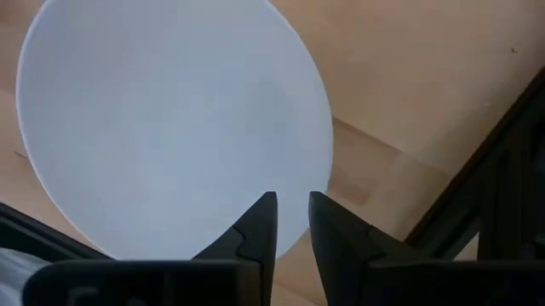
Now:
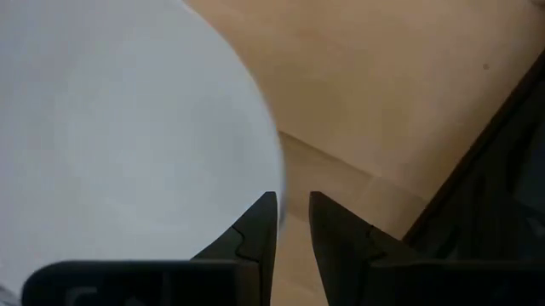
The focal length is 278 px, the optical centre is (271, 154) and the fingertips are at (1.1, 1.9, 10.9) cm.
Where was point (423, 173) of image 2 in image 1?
[449, 151]
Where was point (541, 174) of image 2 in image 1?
out of view
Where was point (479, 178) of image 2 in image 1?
[503, 153]
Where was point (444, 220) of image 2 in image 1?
[467, 194]
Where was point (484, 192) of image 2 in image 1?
[507, 167]
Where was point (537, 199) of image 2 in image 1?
out of view
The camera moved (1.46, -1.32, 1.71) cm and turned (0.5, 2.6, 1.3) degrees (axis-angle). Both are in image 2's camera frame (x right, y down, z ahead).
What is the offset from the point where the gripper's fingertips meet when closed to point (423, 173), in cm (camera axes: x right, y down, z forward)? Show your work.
Match in image 1: (449, 151)
Lens distortion: small
With the camera's turn undone = (449, 151) rotated by (-0.5, -2.6, -1.3) degrees = (432, 150)
Shift in y = 150 - 173 = -23 px
Pixels from centre = 150 - 154 = -4 px
Depth = (focal length · move down - pixels from centre · move ahead) / shift = (278 · (-1.32) - (-4) · 1.71) / (-23) = (-366.96 - (-6.84)) / (-23) = -360.12 / (-23) = 15.7 cm
Right of the camera = (x - centre x) · depth / focal length = (423 - 271) · 15.7 / 278 = 8.6 cm
Down from the camera = (y - centre y) · depth / focal length = (173 - 154) · 15.7 / 278 = 1.1 cm
Offset = (right, down, depth) - fingertips = (8.6, 1.1, 15.7) - (1.1, 1.9, 10.9) = (7.5, -0.8, 4.8) cm
Between the fingers? no
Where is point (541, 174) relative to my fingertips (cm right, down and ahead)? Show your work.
Match in image 1: out of view, so can't triangulate
Estimated depth ≈ 12.1 cm
Right of the camera ≈ 11.9 cm
Down from the camera ≈ 0.9 cm
Offset = (right, down, depth) - fingertips = (11.9, 0.9, 12.1) - (1.1, 1.9, 10.9) = (10.8, -1.0, 1.2) cm
Between the fingers? no
